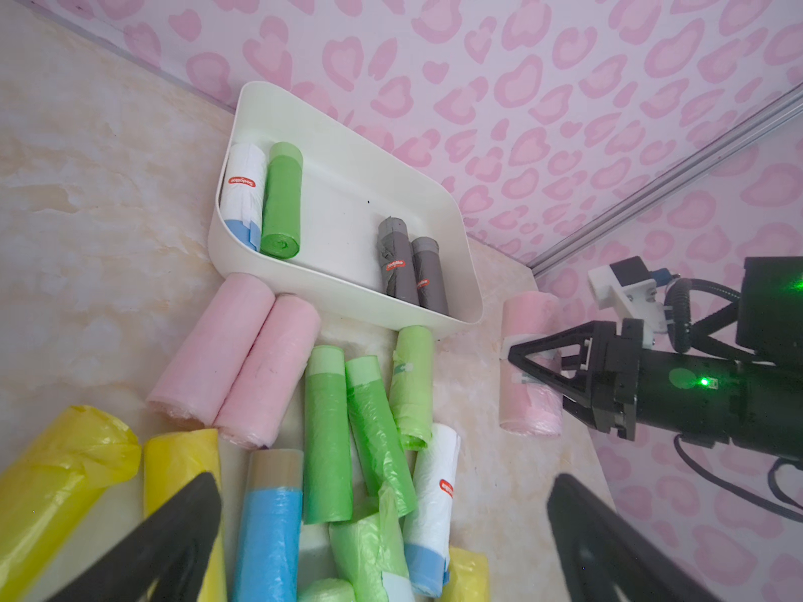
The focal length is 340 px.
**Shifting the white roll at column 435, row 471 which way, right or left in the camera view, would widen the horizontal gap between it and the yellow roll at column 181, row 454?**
right

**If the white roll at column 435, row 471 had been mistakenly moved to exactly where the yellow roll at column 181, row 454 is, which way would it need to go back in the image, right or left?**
right

